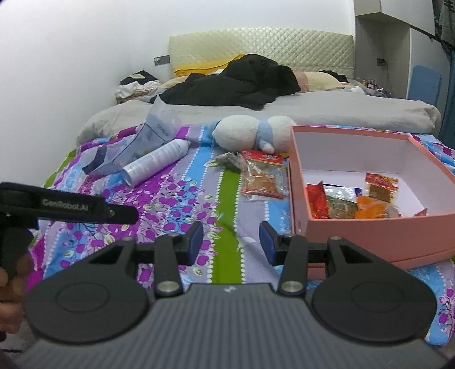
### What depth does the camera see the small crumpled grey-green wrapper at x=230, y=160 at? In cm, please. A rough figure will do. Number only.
51

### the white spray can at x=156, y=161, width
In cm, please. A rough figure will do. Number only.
6

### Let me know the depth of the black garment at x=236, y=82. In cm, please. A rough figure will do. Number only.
86

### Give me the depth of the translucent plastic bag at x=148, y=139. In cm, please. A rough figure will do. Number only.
52

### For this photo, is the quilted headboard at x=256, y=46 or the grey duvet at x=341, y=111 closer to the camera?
grey duvet

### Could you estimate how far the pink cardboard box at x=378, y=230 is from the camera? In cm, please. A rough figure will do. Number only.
19

